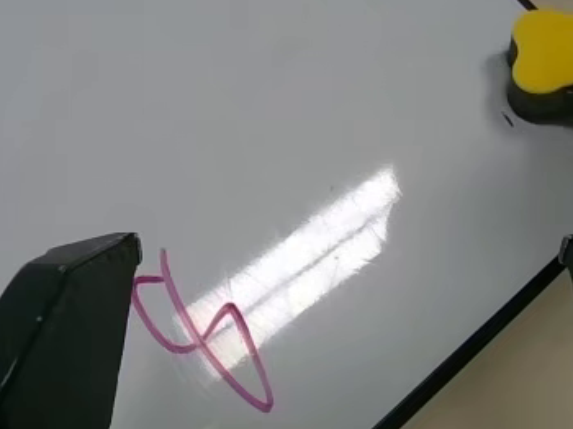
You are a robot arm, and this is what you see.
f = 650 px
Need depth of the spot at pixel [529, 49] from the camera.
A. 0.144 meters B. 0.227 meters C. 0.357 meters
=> B.
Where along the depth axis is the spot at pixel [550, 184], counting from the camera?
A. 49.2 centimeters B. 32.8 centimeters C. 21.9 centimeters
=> C.
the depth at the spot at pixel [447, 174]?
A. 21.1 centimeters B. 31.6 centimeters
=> A.
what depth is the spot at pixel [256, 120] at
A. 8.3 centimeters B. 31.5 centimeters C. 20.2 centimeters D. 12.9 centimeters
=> C.
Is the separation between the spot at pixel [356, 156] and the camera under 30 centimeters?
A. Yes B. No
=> A.
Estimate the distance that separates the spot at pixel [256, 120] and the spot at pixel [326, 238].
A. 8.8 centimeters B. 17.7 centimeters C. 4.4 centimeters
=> C.
